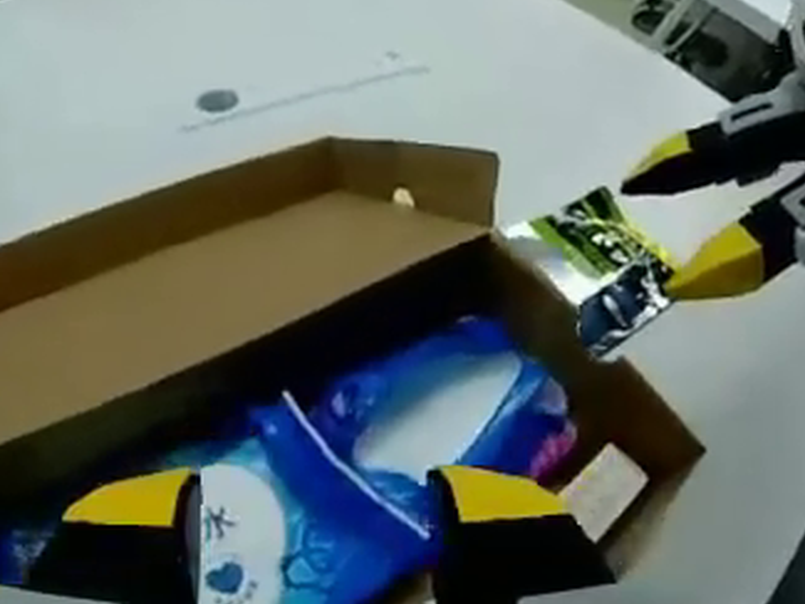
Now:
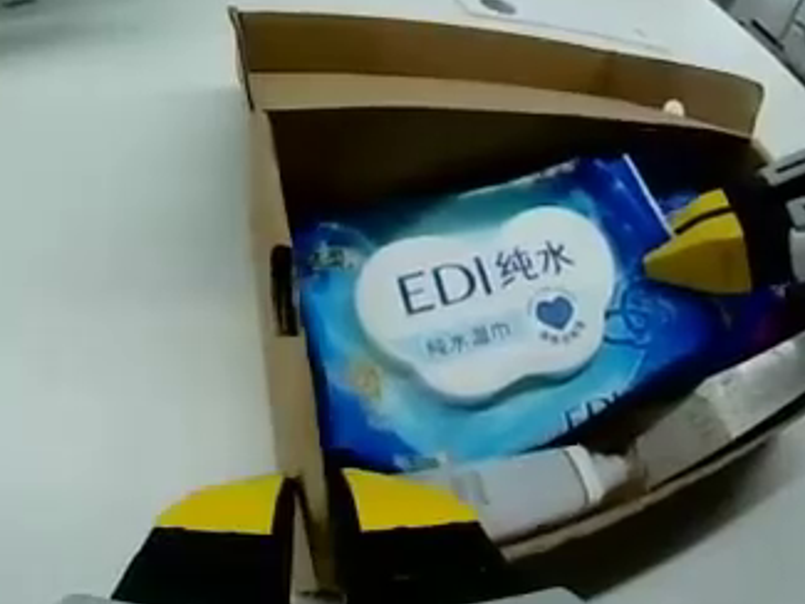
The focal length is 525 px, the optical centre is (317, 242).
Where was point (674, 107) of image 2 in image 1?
[403, 197]
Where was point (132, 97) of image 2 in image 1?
out of view
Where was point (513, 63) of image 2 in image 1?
[211, 208]
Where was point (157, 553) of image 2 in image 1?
on the gripper
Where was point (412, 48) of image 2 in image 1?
[92, 245]
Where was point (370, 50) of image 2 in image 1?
[51, 267]
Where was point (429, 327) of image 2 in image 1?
out of view
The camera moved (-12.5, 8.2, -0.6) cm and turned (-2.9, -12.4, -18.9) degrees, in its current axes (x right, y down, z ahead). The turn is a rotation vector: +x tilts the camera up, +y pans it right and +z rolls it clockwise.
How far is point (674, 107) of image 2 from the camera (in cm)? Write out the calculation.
Same point in image 1: (403, 197)
Lens distortion: too large to triangulate
Depth ≈ 29.9 cm
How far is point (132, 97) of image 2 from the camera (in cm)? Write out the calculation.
Same point in image 1: out of view, so can't triangulate
Depth ≈ 32.5 cm
